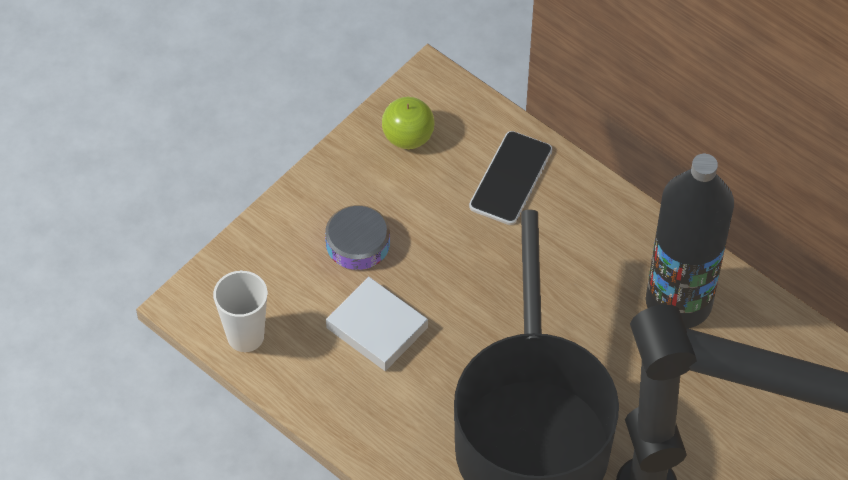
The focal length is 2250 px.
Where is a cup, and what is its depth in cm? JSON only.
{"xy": [242, 309], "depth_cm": 290.0}
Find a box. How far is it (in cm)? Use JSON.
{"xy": [377, 323], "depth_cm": 289.6}
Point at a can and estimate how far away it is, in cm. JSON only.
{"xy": [357, 237], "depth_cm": 295.4}
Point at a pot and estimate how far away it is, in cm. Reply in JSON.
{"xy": [534, 399], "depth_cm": 285.9}
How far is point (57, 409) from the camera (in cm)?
358.8
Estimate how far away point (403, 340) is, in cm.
288.3
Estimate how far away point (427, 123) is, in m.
3.034
